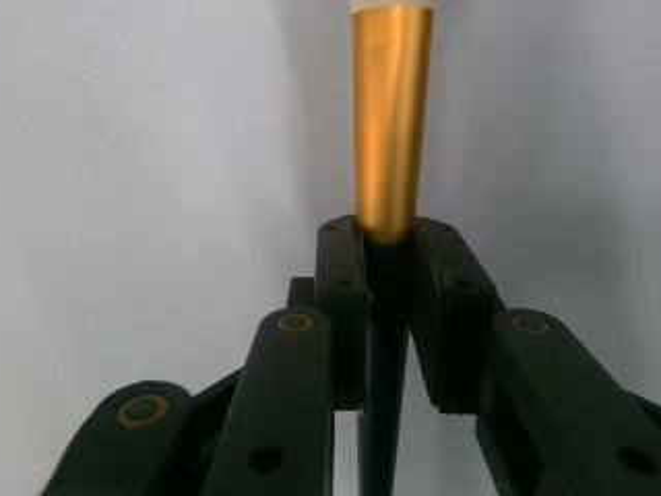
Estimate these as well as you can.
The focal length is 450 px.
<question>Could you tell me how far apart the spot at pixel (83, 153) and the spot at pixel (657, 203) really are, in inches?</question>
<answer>6.2 in</answer>
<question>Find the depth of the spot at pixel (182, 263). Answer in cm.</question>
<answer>13.0 cm</answer>
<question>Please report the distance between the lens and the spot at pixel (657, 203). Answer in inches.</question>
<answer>4.7 in</answer>
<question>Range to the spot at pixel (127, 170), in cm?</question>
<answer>12.3 cm</answer>
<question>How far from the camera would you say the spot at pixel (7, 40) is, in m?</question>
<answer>0.116 m</answer>
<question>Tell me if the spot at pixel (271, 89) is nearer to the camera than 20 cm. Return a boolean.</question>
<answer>True</answer>
